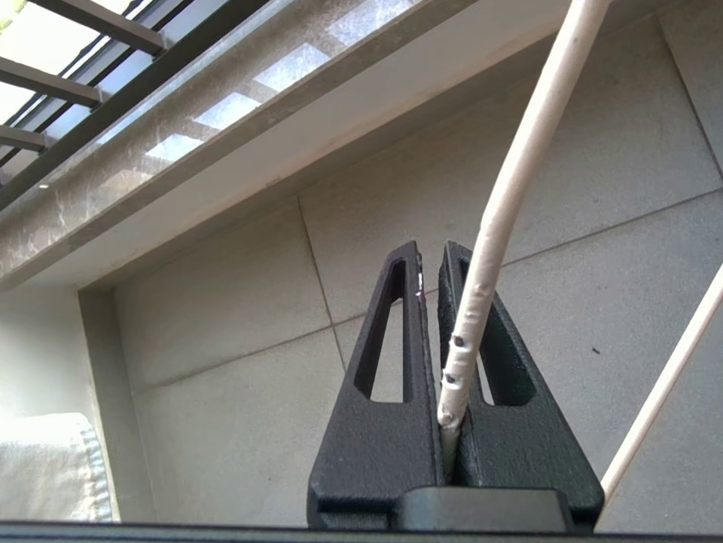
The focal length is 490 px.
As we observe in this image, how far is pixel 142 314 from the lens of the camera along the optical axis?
112.6 centimetres

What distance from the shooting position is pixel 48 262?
2.825 feet

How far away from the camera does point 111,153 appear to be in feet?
2.352

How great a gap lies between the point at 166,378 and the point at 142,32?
2.512 feet

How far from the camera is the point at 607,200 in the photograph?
634 millimetres

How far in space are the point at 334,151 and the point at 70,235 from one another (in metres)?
0.433

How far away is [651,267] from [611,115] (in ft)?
0.676

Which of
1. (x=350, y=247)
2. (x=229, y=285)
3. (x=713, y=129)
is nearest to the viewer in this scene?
(x=713, y=129)

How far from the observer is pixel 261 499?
96.6cm

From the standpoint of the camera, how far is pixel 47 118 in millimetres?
698

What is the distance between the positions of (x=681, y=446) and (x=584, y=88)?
18.90 inches

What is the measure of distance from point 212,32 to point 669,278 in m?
0.621

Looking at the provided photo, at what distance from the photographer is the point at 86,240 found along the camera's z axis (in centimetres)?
81.7

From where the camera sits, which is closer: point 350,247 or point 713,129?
point 713,129

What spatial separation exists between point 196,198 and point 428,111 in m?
0.391

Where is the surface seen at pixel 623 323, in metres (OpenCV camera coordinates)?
(0.344, 0.069, 0.626)

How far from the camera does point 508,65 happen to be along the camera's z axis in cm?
64.6

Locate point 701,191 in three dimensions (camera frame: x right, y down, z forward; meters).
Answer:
(0.417, -0.098, 0.579)

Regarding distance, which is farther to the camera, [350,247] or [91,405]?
[91,405]

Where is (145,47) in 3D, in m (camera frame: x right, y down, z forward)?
(-0.241, -0.250, 0.561)

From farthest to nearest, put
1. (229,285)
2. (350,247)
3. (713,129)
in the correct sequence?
(229,285), (350,247), (713,129)

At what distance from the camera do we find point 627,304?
623 millimetres
